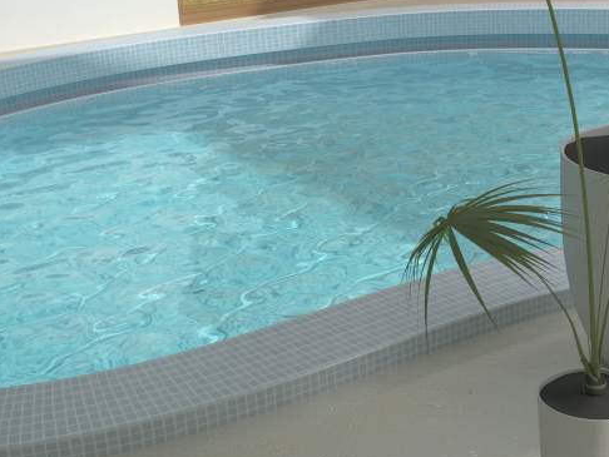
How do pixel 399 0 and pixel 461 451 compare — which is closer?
pixel 461 451

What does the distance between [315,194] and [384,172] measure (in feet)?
1.66

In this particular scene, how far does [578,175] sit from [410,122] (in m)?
4.17

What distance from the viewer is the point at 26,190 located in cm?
617

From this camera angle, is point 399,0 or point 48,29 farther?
point 399,0

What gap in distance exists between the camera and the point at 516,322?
3549 millimetres

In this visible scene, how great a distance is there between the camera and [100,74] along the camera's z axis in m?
8.36

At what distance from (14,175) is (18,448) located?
381 cm

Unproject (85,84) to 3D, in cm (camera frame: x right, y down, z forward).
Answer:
(-163, -108, 842)

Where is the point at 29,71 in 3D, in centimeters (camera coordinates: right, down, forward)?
(-194, -111, 797)

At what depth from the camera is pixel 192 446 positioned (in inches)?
117

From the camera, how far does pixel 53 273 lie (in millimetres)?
4956

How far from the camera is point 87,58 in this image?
8.26 metres

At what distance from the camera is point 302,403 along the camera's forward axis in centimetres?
315

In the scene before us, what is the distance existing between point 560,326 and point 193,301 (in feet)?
5.41

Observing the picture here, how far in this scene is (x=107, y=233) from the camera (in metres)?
5.42

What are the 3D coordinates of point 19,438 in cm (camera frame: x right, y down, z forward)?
(-74, 55, 291)

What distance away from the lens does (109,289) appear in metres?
4.73

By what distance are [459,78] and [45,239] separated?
388cm

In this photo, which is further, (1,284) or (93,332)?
(1,284)

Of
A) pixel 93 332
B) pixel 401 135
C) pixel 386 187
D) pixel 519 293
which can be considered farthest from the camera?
pixel 401 135

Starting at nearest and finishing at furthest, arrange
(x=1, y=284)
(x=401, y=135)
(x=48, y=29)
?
(x=1, y=284) → (x=401, y=135) → (x=48, y=29)

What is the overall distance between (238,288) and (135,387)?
1.54m
